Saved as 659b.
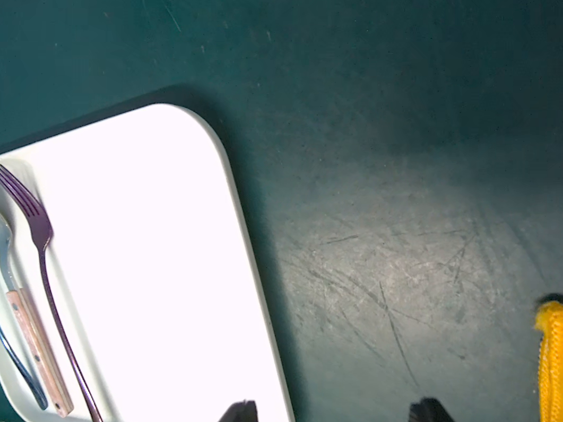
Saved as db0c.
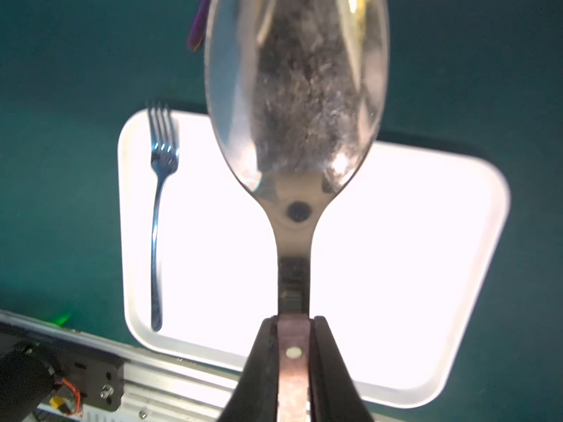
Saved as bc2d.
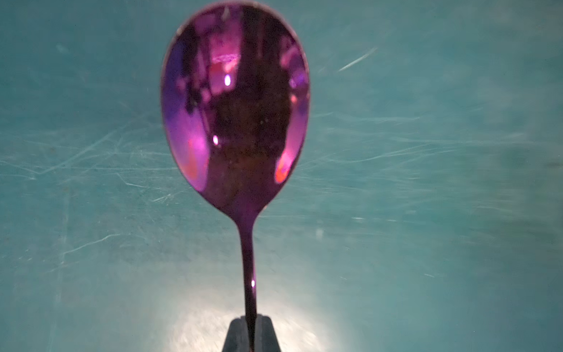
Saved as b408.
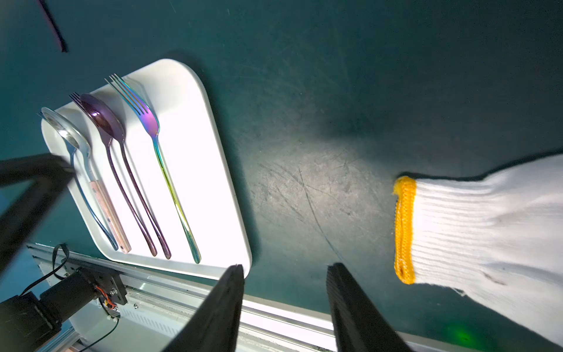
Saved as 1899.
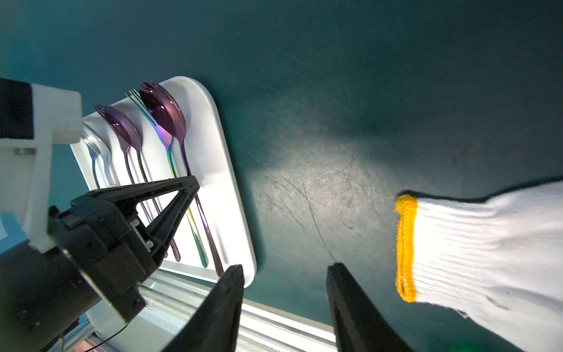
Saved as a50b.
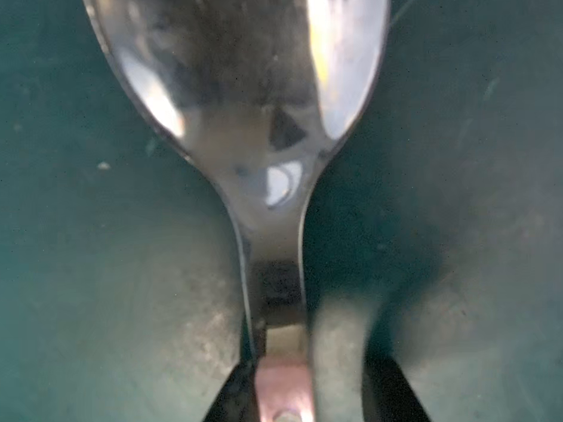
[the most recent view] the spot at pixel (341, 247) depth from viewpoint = 8.5 cm
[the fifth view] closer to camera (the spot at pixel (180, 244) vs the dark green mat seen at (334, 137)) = the dark green mat seen at (334, 137)
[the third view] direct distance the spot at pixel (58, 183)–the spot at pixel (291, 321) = 21.1 cm
